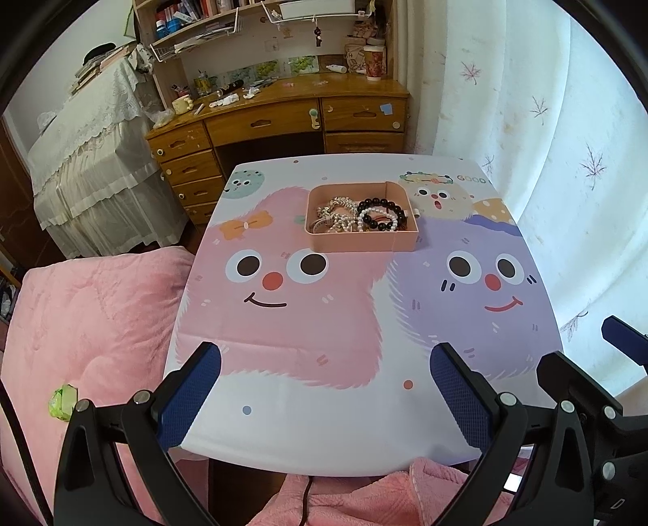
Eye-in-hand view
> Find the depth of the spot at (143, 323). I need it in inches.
20.5 inches
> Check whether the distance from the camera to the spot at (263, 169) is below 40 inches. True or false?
true
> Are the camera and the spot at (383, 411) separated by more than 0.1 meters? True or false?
true
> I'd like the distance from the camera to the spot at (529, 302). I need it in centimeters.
32.0 centimeters
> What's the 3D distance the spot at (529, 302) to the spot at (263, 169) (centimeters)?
64.9 centimeters
